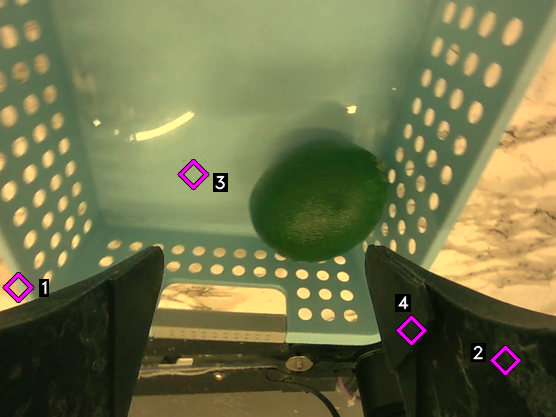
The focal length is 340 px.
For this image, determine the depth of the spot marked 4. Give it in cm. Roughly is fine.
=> Approximately 10 cm
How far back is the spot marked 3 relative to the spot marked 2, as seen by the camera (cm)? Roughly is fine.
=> Approximately 17 cm
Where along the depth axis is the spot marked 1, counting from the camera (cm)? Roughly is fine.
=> Approximately 18 cm
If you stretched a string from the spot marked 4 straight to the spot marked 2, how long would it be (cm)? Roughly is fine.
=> Approximately 4 cm
